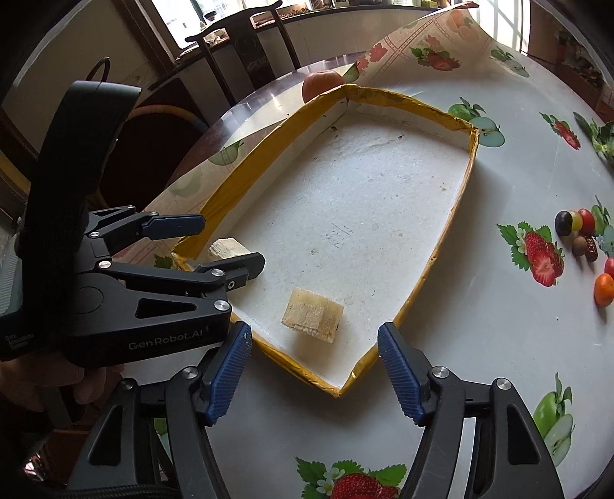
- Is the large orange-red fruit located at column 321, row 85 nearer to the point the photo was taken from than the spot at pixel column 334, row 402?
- Nope
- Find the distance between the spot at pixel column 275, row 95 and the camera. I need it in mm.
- 434mm
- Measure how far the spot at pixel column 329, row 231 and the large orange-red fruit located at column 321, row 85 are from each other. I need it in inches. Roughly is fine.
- 9in
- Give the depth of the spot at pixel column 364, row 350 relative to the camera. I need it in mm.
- 158mm
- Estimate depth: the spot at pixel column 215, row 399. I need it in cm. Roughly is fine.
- 7cm
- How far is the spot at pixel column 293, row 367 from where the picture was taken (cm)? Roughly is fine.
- 13cm
